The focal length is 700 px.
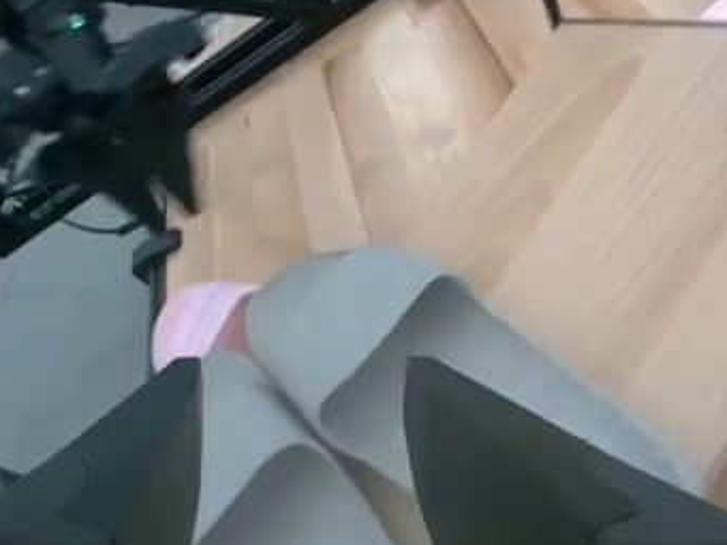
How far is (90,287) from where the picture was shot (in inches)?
91.78

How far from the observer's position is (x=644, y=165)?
37.9 centimetres

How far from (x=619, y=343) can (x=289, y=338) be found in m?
0.153

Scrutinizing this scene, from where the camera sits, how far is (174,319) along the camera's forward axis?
0.519 metres

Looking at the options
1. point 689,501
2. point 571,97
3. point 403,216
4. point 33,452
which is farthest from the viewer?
point 33,452

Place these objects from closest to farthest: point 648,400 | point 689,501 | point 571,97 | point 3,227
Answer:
point 689,501, point 648,400, point 571,97, point 3,227

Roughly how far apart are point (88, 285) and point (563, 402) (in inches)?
90.06

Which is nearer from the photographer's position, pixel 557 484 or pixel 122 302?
pixel 557 484

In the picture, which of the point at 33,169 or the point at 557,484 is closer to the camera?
the point at 557,484

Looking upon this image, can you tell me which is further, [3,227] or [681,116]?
[3,227]

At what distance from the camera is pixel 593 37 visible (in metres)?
0.446

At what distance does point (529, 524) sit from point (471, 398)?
2.1 centimetres

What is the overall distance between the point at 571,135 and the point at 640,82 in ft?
0.148

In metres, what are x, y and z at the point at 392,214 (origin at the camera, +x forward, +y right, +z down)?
(0.518, 0.019, -0.042)

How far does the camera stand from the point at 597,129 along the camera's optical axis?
0.407 metres

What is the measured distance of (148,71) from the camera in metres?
0.361

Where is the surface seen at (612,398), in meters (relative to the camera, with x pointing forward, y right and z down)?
(0.320, 0.105, 0.054)

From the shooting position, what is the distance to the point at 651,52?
41.7 centimetres

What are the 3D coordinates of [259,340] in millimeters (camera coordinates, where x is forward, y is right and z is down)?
(387, -59, 38)

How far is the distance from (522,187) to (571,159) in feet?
0.096

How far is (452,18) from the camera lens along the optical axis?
60.9 centimetres

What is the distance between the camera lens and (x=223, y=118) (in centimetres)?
72.7

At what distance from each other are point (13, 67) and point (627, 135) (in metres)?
0.342
